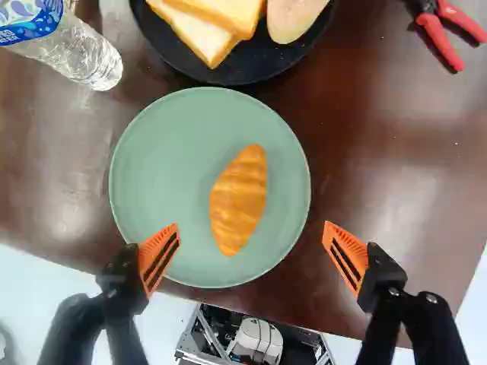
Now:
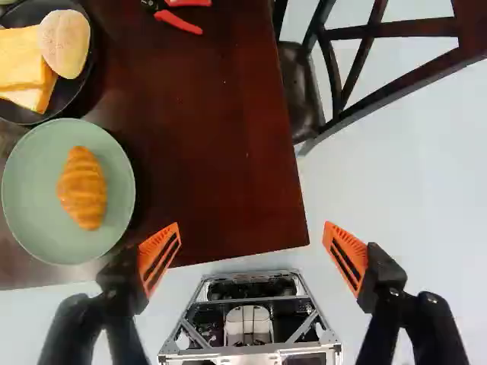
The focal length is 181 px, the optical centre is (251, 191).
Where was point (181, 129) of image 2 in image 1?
[378, 177]
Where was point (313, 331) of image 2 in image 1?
out of view
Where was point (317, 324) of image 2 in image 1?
out of view
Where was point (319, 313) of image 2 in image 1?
[331, 358]
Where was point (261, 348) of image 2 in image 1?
out of view
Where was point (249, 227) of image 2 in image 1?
hidden
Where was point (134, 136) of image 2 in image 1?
[317, 158]
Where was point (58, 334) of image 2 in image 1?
on the gripper
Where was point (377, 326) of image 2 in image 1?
on the gripper
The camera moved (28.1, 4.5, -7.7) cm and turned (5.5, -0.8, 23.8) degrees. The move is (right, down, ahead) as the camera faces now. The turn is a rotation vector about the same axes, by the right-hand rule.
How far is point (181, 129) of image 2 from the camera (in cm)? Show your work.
In image 1: (378, 177)
Lens distortion: small
With the camera's turn undone = (378, 177) rotated by (-5.5, 0.8, -23.8) degrees = (367, 144)
Parallax in x = 367 - 181 = 186 px
Pixels from centre = 367 - 251 = 116 px
Depth = (focal length · move right - pixels from centre · move ahead) / parallax = (181 · 28.1 - 116 · (-7.7)) / 186 = (5086.1 - (-893.2)) / 186 = 5979.3 / 186 = 32.1 cm
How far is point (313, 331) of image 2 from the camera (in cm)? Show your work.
In image 1: out of view, so can't triangulate
Estimated depth ≈ 62.5 cm
